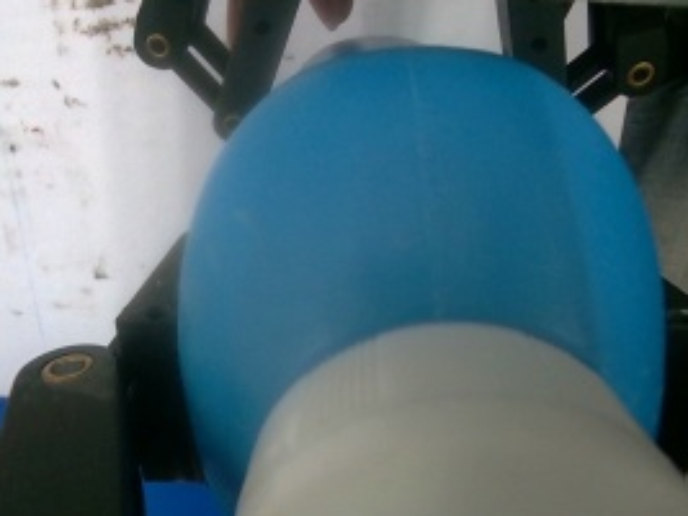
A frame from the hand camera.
(1) As seen in the photo, which lies farther from the camera: the surface at (258, 24) or the white cap @ (462, 450)?
Solution: the surface at (258, 24)
(2) Could you estimate how far the surface at (112, 470) is from the camera?
Solution: 0.066 m
(3) Depth estimate for the surface at (684, 367), please.
Solution: 0.092 m
(4) Where along the depth axis is the surface at (565, 303), counting from the camera?
Solution: 0.075 m
(5) How far are the white cap @ (462, 450) and the surface at (258, 24) from each other?
Solution: 0.094 m
